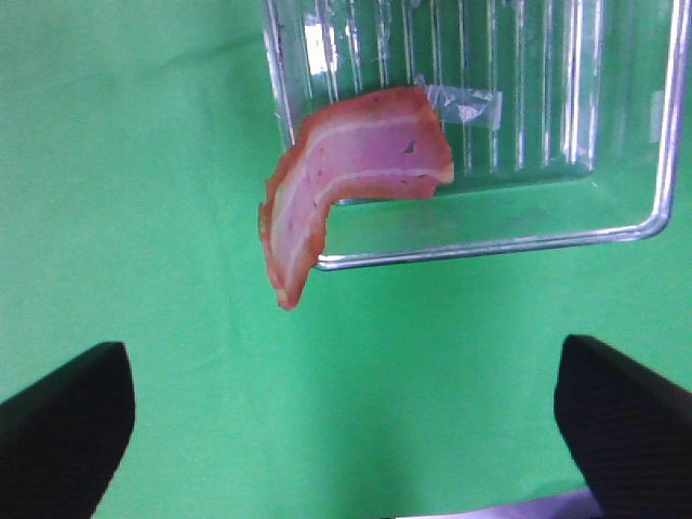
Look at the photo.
Along the viewing direction, how far away is pixel <602, 371>? Use centimetres. Number only.
Answer:
10.3
Quick one: depth of pixel <611, 70>? Use centimetres. Number only.
Answer:
21.8
Say which is nearer to the lens: pixel <434, 350> or pixel <589, 340>.
Answer:
pixel <589, 340>
Give the depth of pixel <583, 417> relative to the camera. Use centimetres. Number only.
Answer:
11.0
Distance from camera to pixel <544, 336> minus distance to pixel <247, 35>: what is it? Use centimetres. Number only.
Answer:
5.4
Roughly how far is pixel <589, 340> from pixel <544, 336> in the actual scene? Use centimetres. Number only.
Answer:
17.0
What's the straight distance from pixel <434, 350> over to pixel <602, 371>? Use centimetres. Number only.
Answer:
17.9
